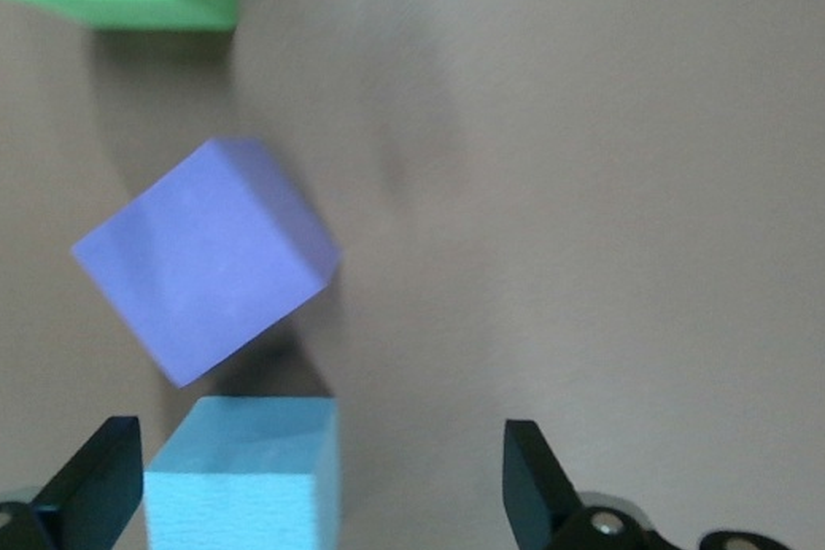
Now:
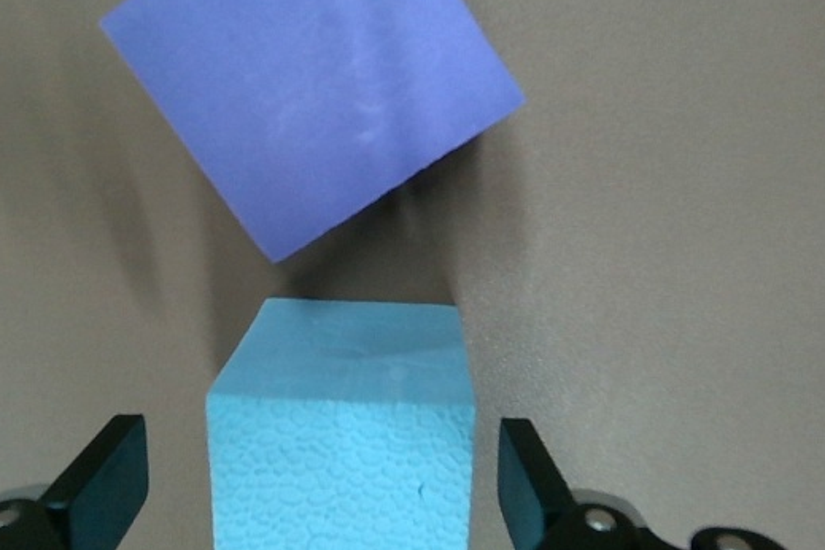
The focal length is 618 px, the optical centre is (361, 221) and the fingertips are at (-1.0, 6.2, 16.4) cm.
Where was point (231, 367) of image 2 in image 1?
[162, 452]
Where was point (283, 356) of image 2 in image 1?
[199, 443]
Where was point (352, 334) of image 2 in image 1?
[250, 424]
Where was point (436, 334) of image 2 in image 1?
[307, 421]
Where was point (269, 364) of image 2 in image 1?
[188, 449]
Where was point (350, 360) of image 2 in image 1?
[244, 443]
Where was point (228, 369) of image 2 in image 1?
[160, 453]
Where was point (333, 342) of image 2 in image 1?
[235, 430]
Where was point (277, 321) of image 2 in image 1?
[202, 416]
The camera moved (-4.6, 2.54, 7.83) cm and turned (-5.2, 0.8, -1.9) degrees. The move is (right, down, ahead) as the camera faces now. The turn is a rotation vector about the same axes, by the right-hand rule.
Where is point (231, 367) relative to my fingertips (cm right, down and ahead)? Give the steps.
Same point in image 1: (162, 452)
Lens distortion: small
Without the rotation = (162, 452) rotated by (5.2, -0.8, 1.9) degrees = (152, 384)
Disparity in x = 152 − 231 = -79 px
Pixels from centre = 152 − 361 = -209 px
Depth = (focal length × move right − pixels from centre × move ahead) / disparity = (618 × (-4.6) − (-209) × 7.83) / (-79) = (-2842.8 − (-1636.47)) / (-79) = -1206.33 / (-79) = 15.3 cm
Right of the camera = (x − centre x) × depth / focal length = (231 − 361) × 15.3 / 618 = -3.2 cm
Down from the camera = (y − centre y) × depth / focal length = (367 − 221) × 15.3 / 618 = 3.6 cm
Offset = (right, down, depth) − fingertips = (-3.2, 3.6, 15.3) − (-1.0, 6.2, 16.4) = (-2.2, -2.6, -1.1) cm
If I closed now, would that point be between the fingertips? no
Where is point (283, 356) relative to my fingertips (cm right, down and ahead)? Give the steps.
Same point in image 1: (199, 443)
Lens distortion: small
Without the rotation = (199, 443) rotated by (5.2, -0.8, 1.9) degrees = (188, 377)
Disparity in x = 188 − 283 = -95 px
Pixels from centre = 188 − 361 = -173 px
Depth = (focal length × move right − pixels from centre × move ahead) / disparity = (618 × (-4.6) − (-173) × 7.83) / (-95) = (-2842.8 − (-1354.59)) / (-95) = -1488.21 / (-95) = 15.7 cm
Right of the camera = (x − centre x) × depth / focal length = (283 − 361) × 15.7 / 618 = -2.0 cm
Down from the camera = (y − centre y) × depth / focal length = (356 − 221) × 15.7 / 618 = 3.4 cm
Offset = (right, down, depth) − fingertips = (-2.0, 3.4, 15.7) − (-1.0, 6.2, 16.4) = (-1.0, -2.8, -0.7) cm
If I closed now, would that point be between the fingertips? no
